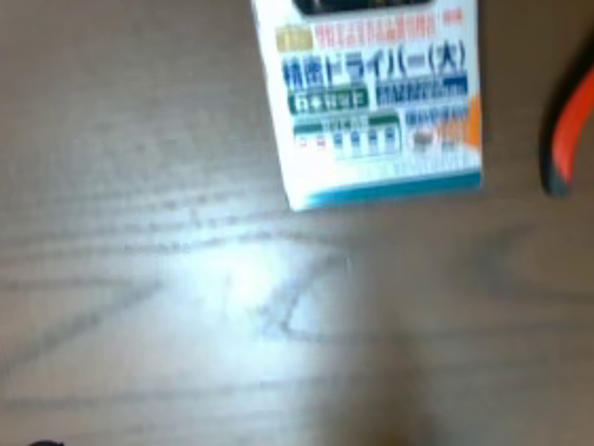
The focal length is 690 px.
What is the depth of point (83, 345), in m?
0.308
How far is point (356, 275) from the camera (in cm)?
30.4
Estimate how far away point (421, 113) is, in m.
0.248
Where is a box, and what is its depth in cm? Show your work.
Pixel: (351, 41)
Edges: (258, 40), (476, 35)
Apparent span = √((476 − 258)² + (40 − 35)²) = 218 px
Actual span ≈ 7.4 cm
Distance from the camera = focal length × actual span ÷ apparent span = 690 × 7.4 ÷ 218 = 23.4 cm
